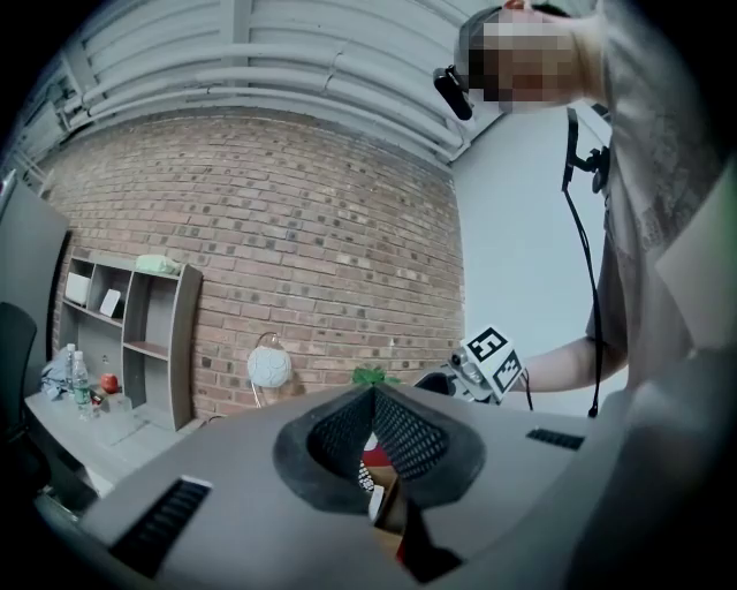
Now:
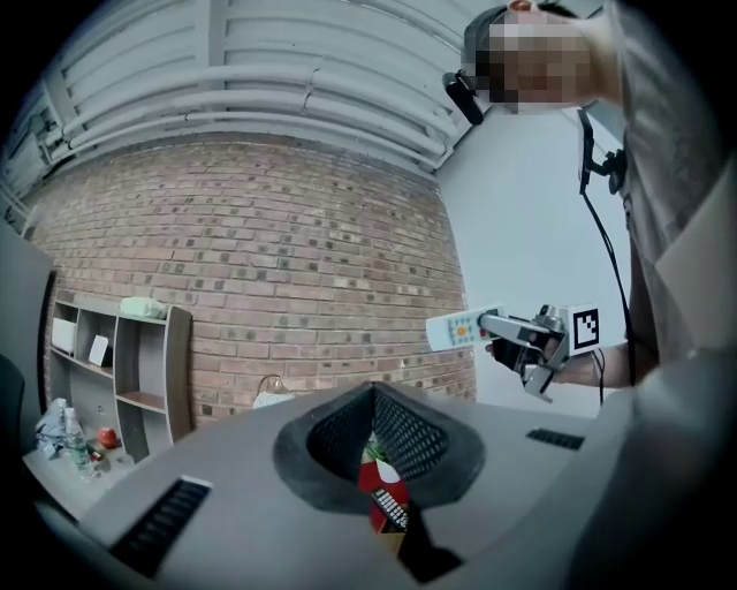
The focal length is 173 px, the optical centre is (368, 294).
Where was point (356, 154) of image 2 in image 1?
[373, 139]
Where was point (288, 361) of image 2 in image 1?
[286, 324]
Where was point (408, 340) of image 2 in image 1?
[400, 321]
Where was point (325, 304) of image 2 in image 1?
[326, 277]
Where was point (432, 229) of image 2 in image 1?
[439, 220]
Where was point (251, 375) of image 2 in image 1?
[251, 333]
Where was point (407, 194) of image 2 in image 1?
[419, 182]
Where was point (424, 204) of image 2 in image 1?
[435, 194]
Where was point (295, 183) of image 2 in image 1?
[310, 161]
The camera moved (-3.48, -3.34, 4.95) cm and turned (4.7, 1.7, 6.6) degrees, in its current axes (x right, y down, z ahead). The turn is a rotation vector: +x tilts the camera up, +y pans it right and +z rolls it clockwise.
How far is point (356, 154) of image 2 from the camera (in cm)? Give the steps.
Match in image 1: (373, 139)
Lens distortion: too large to triangulate
Depth ≈ 106.5 cm
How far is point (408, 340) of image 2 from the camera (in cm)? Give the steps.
Match in image 1: (400, 321)
Lens distortion: small
Without the rotation = (400, 321) rotated by (-4.7, -1.7, -6.6) degrees = (399, 332)
Shift in x = 399 - 408 = -9 px, too small to triangulate
Depth ≈ 80.6 cm
